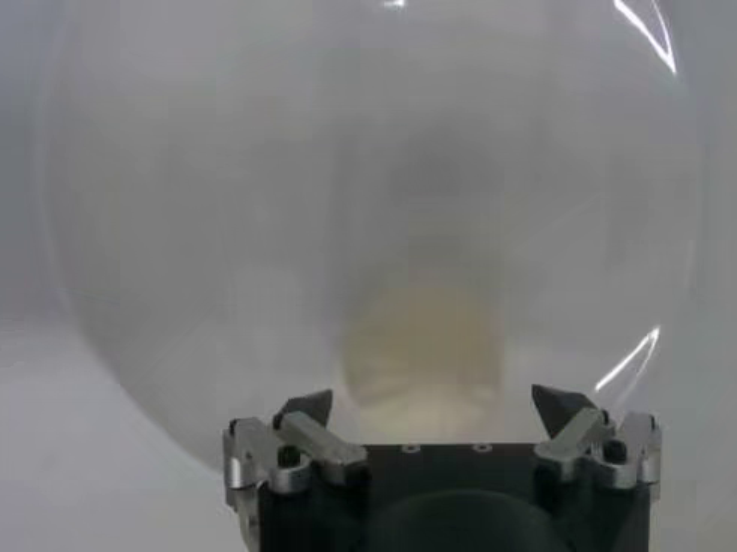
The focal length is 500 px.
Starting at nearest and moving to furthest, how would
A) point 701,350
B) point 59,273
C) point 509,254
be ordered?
point 59,273, point 509,254, point 701,350

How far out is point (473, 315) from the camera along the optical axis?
0.26m

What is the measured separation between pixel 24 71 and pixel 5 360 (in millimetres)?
120

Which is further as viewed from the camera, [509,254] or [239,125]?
[509,254]

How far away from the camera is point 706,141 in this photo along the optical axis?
0.28 meters

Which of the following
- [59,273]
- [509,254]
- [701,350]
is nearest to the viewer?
[59,273]

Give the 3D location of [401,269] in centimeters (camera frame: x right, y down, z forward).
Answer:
(1.7, -0.3, 24.7)

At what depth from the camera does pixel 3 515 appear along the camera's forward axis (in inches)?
8.84

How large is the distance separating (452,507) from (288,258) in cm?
14.0

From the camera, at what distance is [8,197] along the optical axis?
21.7 centimetres

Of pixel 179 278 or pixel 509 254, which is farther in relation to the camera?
pixel 509 254

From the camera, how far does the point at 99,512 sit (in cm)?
23.1

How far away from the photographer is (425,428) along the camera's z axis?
257mm

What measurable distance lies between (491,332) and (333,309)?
85 mm

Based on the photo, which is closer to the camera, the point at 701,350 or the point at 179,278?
the point at 179,278

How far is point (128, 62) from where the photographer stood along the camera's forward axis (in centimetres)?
21.2

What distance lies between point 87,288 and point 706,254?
0.34 m

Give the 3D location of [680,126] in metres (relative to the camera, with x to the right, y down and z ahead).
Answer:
(0.178, -0.085, 0.267)

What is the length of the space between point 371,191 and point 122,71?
115mm

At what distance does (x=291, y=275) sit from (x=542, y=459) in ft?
0.45

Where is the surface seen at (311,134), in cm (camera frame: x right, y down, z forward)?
(-2.6, -6.5, 23.3)

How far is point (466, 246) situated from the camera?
253 millimetres

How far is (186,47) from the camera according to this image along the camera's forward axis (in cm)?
21.8
